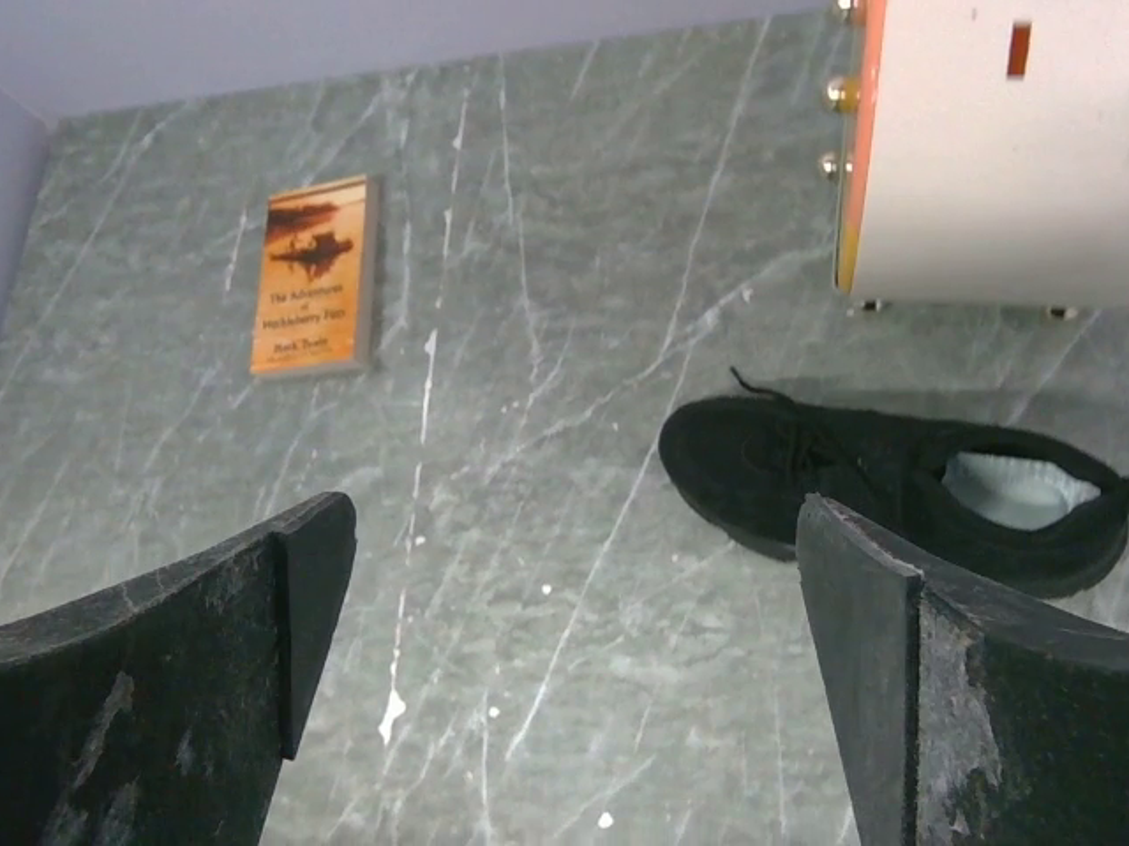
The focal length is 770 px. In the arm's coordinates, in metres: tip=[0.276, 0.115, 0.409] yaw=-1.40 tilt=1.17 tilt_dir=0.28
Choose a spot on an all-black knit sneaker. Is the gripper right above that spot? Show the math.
All-black knit sneaker: at (986, 492)
Going straight down, the gripper lands at: (749, 606)
Gap right in the image ~ 0.143 m
Gap up in the image ~ 0.057 m
Image right, in the arm's axes = (cos(yaw), sin(yaw)) = (cos(-1.40), sin(-1.40)) = (0.170, -0.985)
Image up, in the arm's axes = (-sin(yaw), cos(yaw)) = (0.985, 0.170)
Move = gap right * image right + gap up * image up = 0.143 * (0.170, -0.985) + 0.057 * (0.985, 0.170) = (0.080, -0.131) m
New position = tip + move = (0.276, 0.115) + (0.080, -0.131) = (0.356, -0.016) m
Distance to move = sqrt(0.080**2 + (-0.131)**2) = 0.153 m
Lined up (within 0.02 m)? 0.153 >= 0.02, so no
